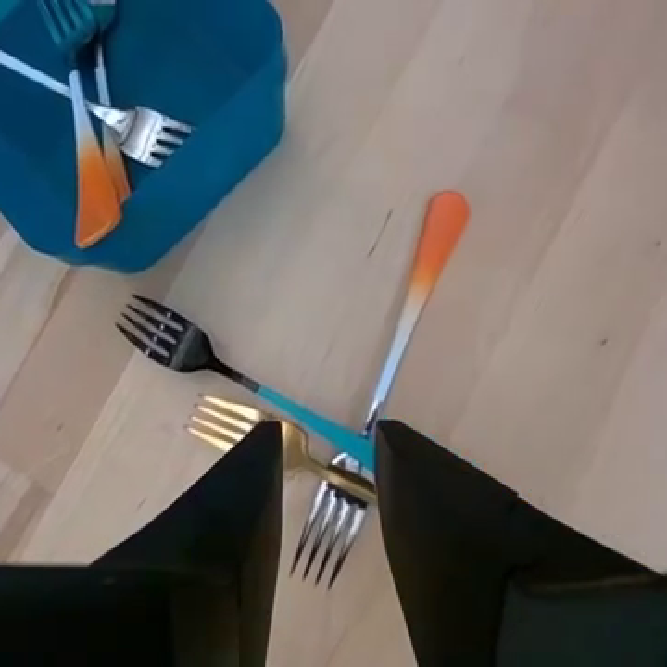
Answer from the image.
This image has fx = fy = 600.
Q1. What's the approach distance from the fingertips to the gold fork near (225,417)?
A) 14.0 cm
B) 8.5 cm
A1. A

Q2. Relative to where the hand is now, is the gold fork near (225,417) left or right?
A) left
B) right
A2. A

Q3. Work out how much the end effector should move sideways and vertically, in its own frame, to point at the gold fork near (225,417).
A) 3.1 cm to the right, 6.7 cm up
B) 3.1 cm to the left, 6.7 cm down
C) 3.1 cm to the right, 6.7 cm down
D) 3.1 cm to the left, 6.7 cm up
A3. B

